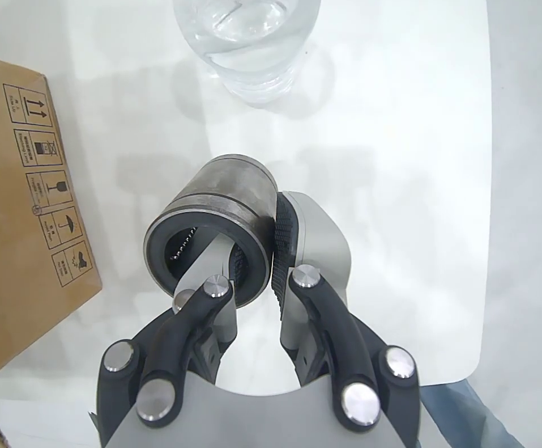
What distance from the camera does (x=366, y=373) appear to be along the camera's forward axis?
0.234ft

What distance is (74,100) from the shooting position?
0.257 metres

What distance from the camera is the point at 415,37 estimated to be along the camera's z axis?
0.232 metres

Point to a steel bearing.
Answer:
(220, 198)

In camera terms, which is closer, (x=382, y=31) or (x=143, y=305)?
(x=382, y=31)

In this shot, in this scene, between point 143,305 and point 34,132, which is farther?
point 143,305

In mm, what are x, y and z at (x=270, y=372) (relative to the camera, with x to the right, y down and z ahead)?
(-2, 176, 333)

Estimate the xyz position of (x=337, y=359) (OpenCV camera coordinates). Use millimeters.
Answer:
(17, 35, 74)

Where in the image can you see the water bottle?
[248, 11]

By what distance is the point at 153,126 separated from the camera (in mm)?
262

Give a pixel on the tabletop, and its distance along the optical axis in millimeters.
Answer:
(412, 181), 267 millimeters

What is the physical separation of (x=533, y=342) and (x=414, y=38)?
119.5cm

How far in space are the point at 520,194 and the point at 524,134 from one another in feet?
0.613

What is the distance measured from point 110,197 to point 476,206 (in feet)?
1.222

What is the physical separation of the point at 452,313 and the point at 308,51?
0.302 m

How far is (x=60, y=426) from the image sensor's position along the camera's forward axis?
44.88 inches

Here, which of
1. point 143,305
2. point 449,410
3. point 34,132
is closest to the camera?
point 34,132

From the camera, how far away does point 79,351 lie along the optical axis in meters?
0.344

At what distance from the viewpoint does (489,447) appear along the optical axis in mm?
504

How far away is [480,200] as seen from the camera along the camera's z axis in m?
0.269
